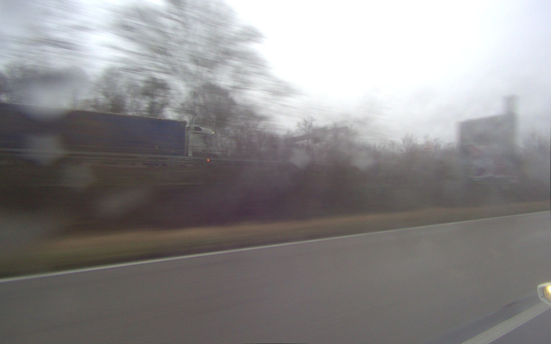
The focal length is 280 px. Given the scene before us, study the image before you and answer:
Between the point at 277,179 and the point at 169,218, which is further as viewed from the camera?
the point at 277,179

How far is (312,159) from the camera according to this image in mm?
13385

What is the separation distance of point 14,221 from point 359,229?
9.82 meters

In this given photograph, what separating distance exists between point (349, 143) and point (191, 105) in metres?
9.45

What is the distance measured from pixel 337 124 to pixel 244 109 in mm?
6691

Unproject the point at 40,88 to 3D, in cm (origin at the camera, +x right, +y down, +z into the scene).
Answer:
(-856, -298, 1022)

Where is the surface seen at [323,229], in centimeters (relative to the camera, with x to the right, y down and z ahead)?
(119, 137, 727)

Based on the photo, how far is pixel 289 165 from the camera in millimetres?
12723

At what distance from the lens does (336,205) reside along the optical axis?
1304 cm

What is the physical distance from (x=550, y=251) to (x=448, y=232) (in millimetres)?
2003

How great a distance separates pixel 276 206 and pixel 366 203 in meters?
4.02

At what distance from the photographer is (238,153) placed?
37.5 ft

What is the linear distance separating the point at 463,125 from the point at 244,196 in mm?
15425

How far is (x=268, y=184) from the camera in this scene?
38.7ft

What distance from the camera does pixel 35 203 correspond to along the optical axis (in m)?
8.60

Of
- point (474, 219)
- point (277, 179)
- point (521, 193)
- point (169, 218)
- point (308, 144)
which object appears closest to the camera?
point (474, 219)

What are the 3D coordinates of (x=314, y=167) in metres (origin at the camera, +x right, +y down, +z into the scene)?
(1.76, -0.29, 13.47)

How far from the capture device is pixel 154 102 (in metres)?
14.1

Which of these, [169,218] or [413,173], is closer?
[169,218]

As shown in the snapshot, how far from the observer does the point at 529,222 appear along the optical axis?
9.13 meters

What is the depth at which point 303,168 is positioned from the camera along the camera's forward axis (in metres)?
13.4

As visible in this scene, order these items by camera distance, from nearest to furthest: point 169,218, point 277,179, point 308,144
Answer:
point 169,218
point 277,179
point 308,144

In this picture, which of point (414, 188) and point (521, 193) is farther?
point (521, 193)
